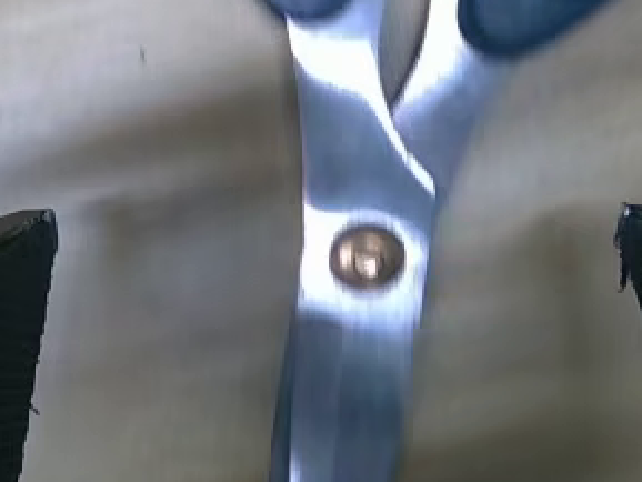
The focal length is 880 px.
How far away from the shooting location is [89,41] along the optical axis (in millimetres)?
124

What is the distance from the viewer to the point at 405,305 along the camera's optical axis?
120 millimetres

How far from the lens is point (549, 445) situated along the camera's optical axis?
13.1 cm

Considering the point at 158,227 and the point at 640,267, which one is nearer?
the point at 640,267

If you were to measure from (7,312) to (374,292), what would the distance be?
0.051 meters

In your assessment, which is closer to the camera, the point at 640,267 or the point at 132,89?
the point at 640,267

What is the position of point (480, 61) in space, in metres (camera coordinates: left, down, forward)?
(-0.022, -0.025, 0.119)

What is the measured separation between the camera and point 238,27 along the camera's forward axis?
124 mm

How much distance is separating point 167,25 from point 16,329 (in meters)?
0.055

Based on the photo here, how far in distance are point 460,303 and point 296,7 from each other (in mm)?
47

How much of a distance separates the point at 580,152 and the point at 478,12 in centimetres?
2.6

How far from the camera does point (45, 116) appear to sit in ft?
0.410

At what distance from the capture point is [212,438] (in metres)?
0.128

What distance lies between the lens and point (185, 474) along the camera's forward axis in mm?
129

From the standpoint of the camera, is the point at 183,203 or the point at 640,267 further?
the point at 183,203

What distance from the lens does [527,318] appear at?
12.8 cm

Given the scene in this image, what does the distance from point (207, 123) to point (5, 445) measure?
56 millimetres

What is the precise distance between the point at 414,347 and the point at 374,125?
0.105 feet

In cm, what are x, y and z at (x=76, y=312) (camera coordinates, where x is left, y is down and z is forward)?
(3.5, 1.0, 12.7)

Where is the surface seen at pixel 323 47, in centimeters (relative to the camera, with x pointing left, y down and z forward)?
(0.0, -2.6, 11.8)

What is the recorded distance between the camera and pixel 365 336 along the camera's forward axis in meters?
0.121
